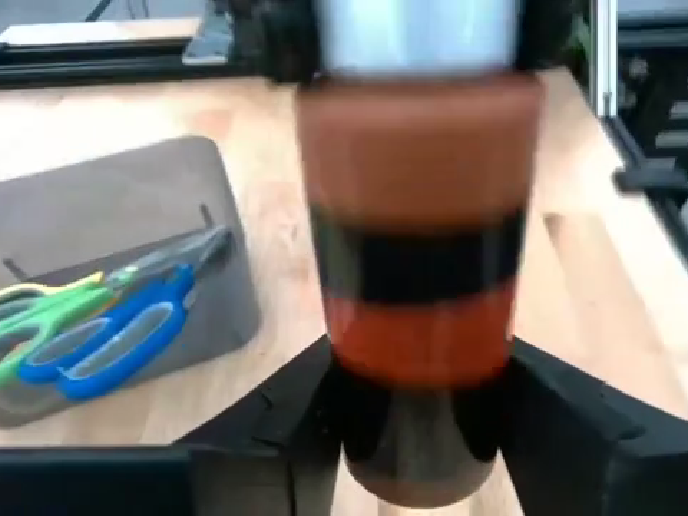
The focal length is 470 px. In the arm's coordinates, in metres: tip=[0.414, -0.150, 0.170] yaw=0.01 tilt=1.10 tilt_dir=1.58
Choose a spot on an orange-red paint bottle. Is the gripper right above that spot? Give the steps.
Orange-red paint bottle: pixel (416, 273)
Where the gripper would land: (412, 344)
Error right in the image ≈ -0.003 m
Error up in the image ≈ -0.015 m (as if seen from straight overhead; perspective puts the point's pixel above the landing spot)
Image right, in the arm's axes = (cos(yaw), sin(yaw)) = (cos(0.01), sin(0.01)) = (1.000, 0.010)
Image up, in the arm's axes = (-sin(yaw), cos(yaw)) = (-0.010, 1.000)
Move = error right × image right + error up × image up = -0.003 × (1.000, 0.010) + (-0.015) × (-0.010, 1.000) = (-0.003, -0.015) m
Goal = tip + move = (0.414, -0.150) + (-0.003, -0.015) = (0.411, -0.165) m
Length of the move = √((-0.003)² + (-0.015)²) = 0.015 m
Lined up (within 0.02 m)? 0.015 < 0.02, so yes
